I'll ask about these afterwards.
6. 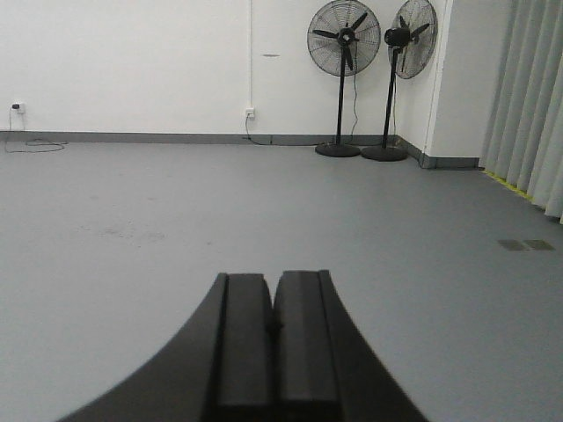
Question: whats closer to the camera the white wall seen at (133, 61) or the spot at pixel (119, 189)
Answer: The spot at pixel (119, 189)

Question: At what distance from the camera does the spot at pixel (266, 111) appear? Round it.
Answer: 13ft

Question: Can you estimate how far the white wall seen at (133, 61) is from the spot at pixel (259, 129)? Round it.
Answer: 4ft

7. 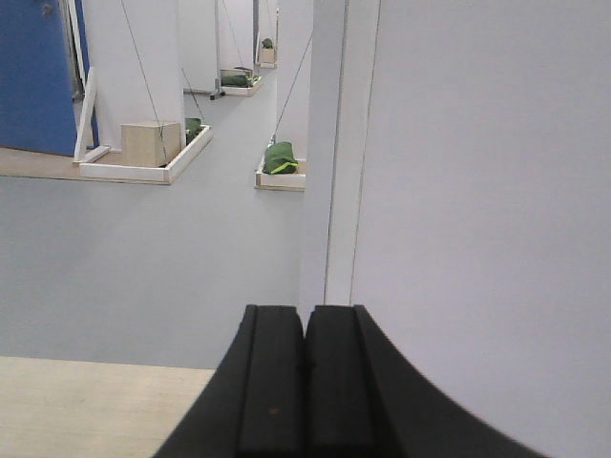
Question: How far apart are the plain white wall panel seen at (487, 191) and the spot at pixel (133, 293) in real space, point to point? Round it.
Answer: 5ft

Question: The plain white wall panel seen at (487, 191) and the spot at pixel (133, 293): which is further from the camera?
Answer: The spot at pixel (133, 293)

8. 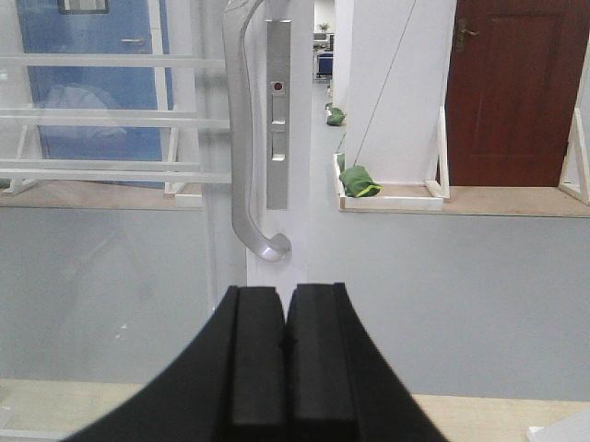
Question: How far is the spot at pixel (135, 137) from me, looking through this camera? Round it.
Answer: 2ft

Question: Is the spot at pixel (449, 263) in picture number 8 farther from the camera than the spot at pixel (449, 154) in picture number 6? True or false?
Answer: False

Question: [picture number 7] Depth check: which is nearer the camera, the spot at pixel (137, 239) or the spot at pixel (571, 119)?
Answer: The spot at pixel (571, 119)

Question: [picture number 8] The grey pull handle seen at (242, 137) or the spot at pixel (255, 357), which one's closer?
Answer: The spot at pixel (255, 357)

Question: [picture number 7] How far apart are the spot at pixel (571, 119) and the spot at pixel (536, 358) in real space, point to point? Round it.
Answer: 1ft

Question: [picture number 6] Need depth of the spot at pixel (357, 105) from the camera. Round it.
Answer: 12ft

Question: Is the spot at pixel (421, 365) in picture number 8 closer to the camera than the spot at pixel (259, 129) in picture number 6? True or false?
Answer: True

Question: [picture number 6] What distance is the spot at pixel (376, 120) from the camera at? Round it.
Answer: 13ft

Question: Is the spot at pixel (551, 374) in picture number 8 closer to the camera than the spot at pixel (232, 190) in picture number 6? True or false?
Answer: True

